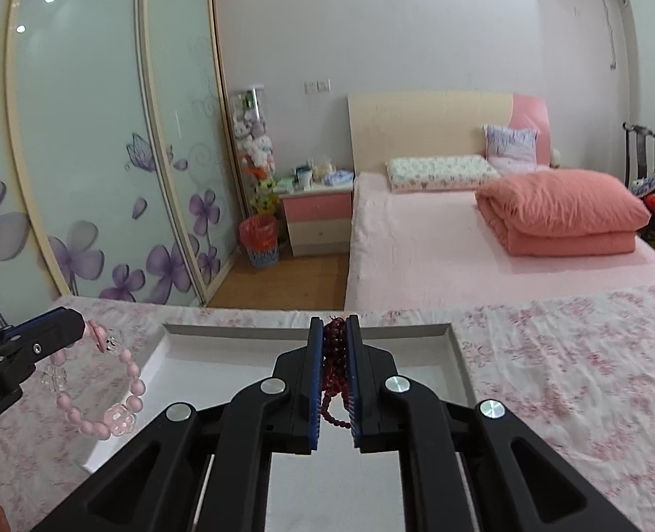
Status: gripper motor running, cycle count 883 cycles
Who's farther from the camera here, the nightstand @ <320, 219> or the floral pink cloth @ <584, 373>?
the nightstand
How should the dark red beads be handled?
Grip gently and avoid pulling the string.
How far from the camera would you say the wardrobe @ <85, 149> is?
about 86 cm
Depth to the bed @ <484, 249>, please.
about 105 cm
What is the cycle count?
The cycle count is 883 cycles.
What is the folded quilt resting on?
The folded quilt is resting on the bed.
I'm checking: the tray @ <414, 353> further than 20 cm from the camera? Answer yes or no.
yes
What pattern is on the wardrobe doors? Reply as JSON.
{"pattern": "purple flowers and butterfly"}
